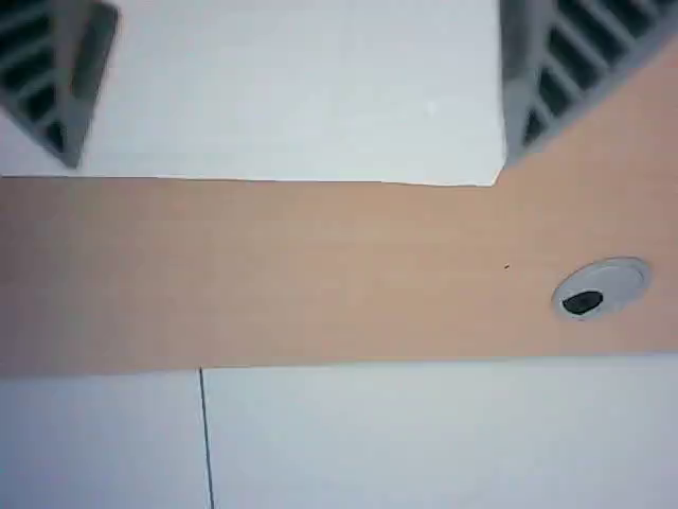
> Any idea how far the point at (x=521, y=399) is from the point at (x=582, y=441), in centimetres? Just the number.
4.8
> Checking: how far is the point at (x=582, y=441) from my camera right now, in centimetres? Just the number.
31.2
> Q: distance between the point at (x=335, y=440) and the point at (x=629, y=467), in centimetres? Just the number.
19.1
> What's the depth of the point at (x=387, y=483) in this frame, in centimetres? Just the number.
32.3
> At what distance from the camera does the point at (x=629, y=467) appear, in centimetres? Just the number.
31.0
